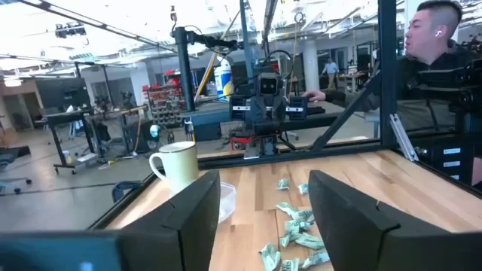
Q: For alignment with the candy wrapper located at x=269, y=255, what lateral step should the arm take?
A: right 23 millimeters
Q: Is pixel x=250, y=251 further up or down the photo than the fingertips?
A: down
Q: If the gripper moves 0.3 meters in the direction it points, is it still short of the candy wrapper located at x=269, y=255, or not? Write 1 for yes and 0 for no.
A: 0
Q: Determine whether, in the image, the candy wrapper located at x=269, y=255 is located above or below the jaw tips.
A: below
